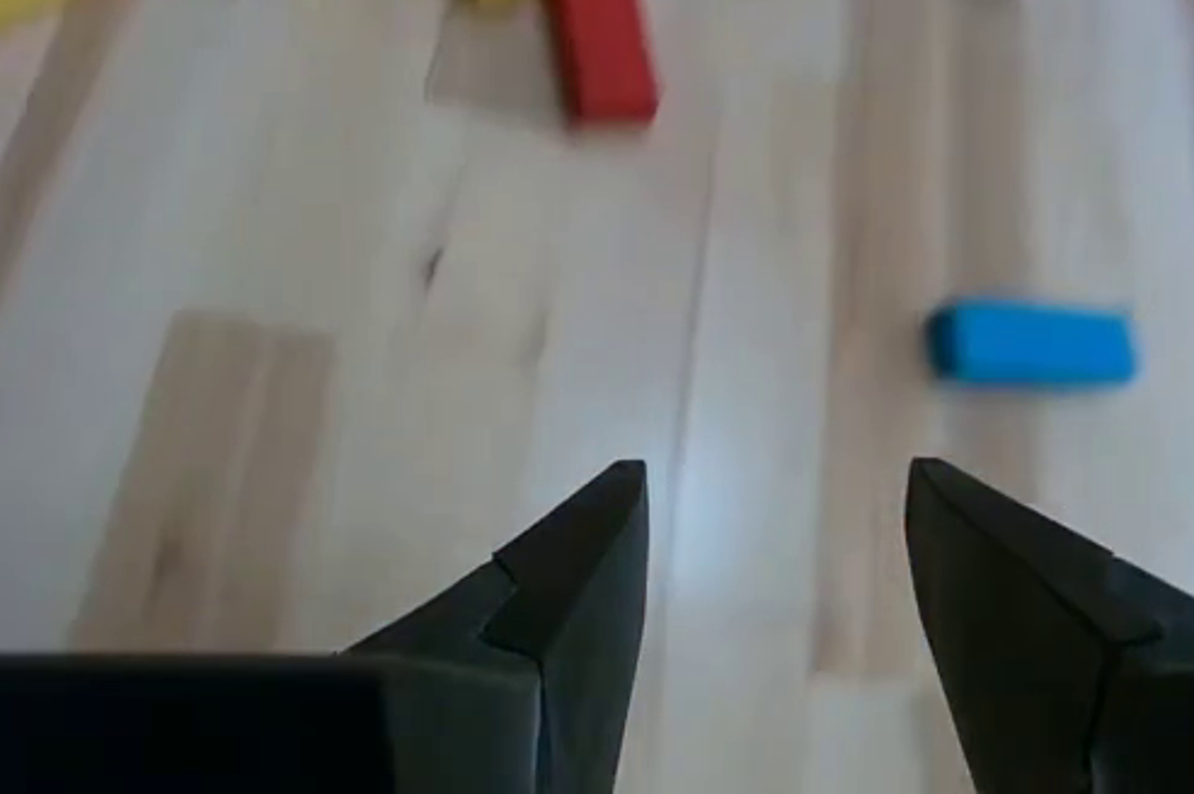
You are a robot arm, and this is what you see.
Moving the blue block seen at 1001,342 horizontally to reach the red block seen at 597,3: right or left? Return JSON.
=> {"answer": "left"}
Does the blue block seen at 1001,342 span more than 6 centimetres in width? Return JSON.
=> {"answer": false}
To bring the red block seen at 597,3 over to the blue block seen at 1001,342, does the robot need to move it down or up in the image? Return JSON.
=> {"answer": "down"}
